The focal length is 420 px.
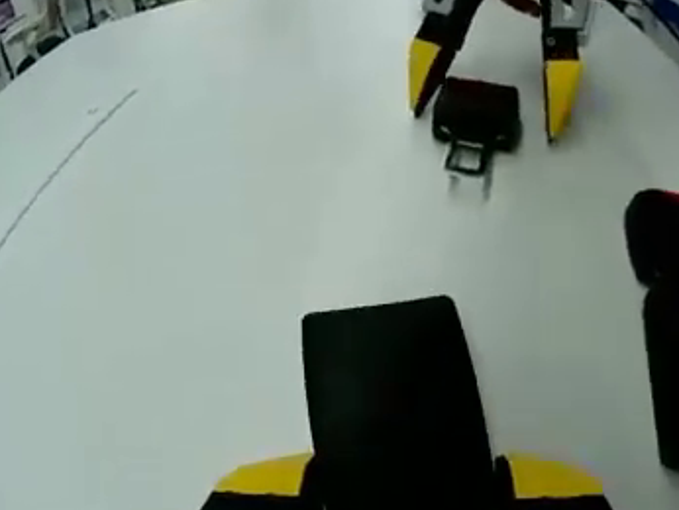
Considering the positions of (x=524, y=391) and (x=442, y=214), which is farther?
(x=442, y=214)

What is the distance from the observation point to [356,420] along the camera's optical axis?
105 millimetres

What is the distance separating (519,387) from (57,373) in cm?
20.4

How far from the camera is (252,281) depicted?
182 mm

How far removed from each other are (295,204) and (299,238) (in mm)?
24

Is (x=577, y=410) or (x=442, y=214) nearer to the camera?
(x=577, y=410)

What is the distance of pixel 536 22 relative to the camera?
0.380m

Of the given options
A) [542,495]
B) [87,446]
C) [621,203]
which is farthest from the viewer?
[621,203]

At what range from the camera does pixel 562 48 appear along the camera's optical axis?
197 mm

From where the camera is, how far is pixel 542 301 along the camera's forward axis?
15.5 cm

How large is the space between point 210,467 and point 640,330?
0.578 feet

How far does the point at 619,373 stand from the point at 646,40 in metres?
0.474

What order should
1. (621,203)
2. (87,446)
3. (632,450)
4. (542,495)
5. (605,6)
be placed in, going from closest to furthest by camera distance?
(542,495) → (632,450) → (87,446) → (621,203) → (605,6)

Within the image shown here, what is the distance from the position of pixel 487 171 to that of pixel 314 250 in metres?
0.103

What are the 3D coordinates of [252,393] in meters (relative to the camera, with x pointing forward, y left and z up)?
(0.147, 0.034, -0.051)

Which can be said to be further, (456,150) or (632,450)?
(456,150)

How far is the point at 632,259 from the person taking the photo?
15.6 cm

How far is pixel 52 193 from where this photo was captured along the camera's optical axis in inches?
10.53

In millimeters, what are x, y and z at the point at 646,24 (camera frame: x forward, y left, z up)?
(953, -998, 800)

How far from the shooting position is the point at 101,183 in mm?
259

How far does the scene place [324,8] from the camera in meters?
0.461

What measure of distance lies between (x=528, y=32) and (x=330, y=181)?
308 mm

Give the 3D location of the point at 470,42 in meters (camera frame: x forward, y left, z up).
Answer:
(0.341, -0.117, 0.202)
